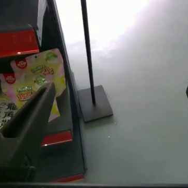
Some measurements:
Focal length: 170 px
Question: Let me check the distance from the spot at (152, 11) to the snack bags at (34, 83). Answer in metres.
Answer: 1.86 m

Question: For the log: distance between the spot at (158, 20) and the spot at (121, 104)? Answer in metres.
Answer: 1.16 m

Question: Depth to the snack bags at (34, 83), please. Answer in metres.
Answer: 0.57 m

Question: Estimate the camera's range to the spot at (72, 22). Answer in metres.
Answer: 1.87 m

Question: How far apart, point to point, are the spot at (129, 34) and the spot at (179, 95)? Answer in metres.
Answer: 0.81 m

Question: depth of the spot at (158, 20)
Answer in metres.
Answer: 1.84 m

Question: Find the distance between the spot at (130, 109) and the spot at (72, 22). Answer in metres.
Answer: 1.19 m

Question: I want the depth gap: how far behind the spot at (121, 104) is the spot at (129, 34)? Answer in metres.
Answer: 0.44 m

